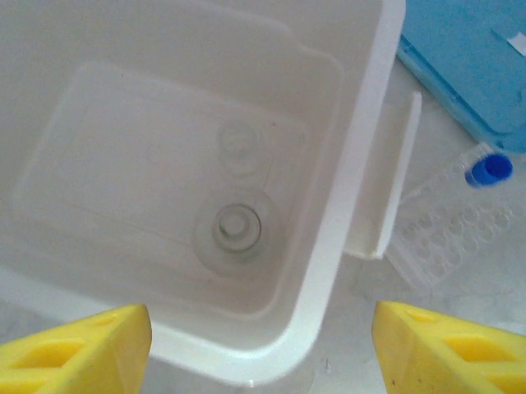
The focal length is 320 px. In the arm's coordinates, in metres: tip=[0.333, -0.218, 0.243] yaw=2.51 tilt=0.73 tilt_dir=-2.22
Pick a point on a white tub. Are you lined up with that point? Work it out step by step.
White tub: at (362, 157)
Going straight down, the gripper lands at: (257, 299)
Gap right in the picture ~ 0.051 m
Gap up in the picture ~ 0.069 m
Picture right, in the arm's axes = (cos(yaw), sin(yaw)) = (cos(2.51), sin(2.51)) = (-0.807, 0.590)
Picture up, in the arm's axes = (-sin(yaw), cos(yaw)) = (-0.590, -0.807)
Move = gap right * picture right + gap up * picture up = 0.051 * (-0.807, 0.590) + 0.069 * (-0.590, -0.807) = (-0.082, -0.026) m
Goal = tip + move = (0.333, -0.218) + (-0.082, -0.026) = (0.251, -0.244) m
Distance to move = sqrt((-0.082)**2 + (-0.026)**2) = 0.086 m
Lined up (within 0.02 m)? 0.086 >= 0.02, so no
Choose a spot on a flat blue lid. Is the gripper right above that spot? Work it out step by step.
Flat blue lid: at (477, 57)
Going straight down, the gripper lands at: (257, 299)
Gap right in the picture ~ 0.247 m
Gap up in the picture ~ 0.254 m
Picture right, in the arm's axes = (cos(yaw), sin(yaw)) = (cos(2.51), sin(2.51)) = (-0.807, 0.590)
Picture up, in the arm's axes = (-sin(yaw), cos(yaw)) = (-0.590, -0.807)
Move = gap right * picture right + gap up * picture up = 0.247 * (-0.807, 0.590) + 0.254 * (-0.590, -0.807) = (-0.349, -0.059) m
Goal = tip + move = (0.333, -0.218) + (-0.349, -0.059) = (-0.016, -0.277) m
Distance to move = sqrt((-0.349)**2 + (-0.059)**2) = 0.354 m
Lined up (within 0.02 m)? 0.354 >= 0.02, so no
